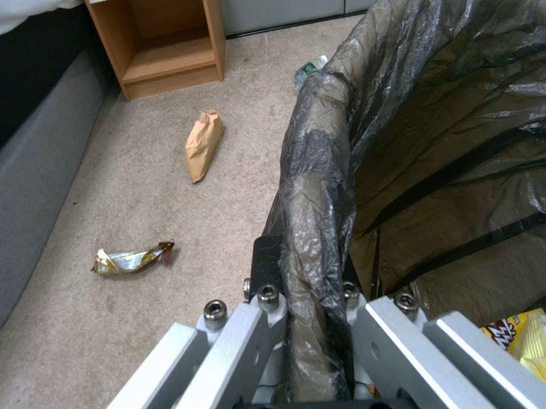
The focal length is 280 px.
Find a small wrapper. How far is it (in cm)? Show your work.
Location: (124, 262)
Endpoints: (93, 263), (169, 254)
Size in the image = √((169 − 93)² + (263 − 254)²) = 77 px
Actual size ≈ 16.4 cm
Depth = focal length × actual size / size in the image = 280 × 16.4 / 77 = 59.6 cm
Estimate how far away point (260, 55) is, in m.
1.127
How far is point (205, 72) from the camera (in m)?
1.044
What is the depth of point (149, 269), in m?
0.627
